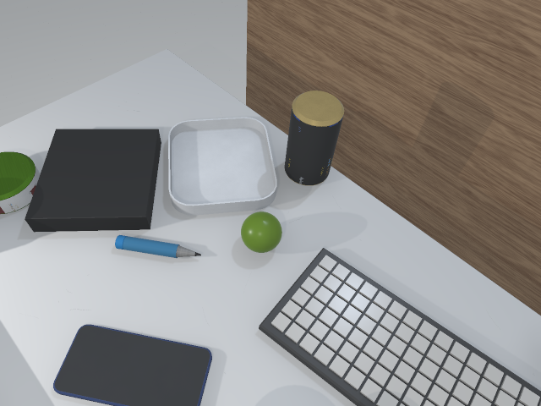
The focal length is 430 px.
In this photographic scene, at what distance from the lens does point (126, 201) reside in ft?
1.770

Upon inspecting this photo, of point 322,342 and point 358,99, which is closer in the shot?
point 322,342

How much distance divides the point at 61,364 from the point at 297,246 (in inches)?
11.65

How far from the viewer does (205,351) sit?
1.489ft

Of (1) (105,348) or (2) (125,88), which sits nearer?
(1) (105,348)

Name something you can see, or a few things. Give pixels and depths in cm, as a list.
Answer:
- box (96, 181): 55.7 cm
- keyboard (384, 345): 46.1 cm
- can (313, 136): 53.0 cm
- phone (133, 370): 43.8 cm

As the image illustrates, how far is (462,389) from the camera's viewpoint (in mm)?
437

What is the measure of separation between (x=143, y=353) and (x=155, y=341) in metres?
0.017

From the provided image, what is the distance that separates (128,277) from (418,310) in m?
0.342

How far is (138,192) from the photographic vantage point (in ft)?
1.803

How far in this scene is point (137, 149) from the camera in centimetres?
59.5

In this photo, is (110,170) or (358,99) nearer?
(110,170)

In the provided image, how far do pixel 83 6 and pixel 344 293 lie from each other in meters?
2.103

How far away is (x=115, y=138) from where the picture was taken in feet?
1.986

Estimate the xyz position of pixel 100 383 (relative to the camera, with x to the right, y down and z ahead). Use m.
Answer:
(-0.172, 0.182, 0.429)

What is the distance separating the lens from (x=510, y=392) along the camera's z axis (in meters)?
0.437

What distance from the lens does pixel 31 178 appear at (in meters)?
0.551

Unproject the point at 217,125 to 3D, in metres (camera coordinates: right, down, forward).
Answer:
(-0.082, -0.120, 0.662)
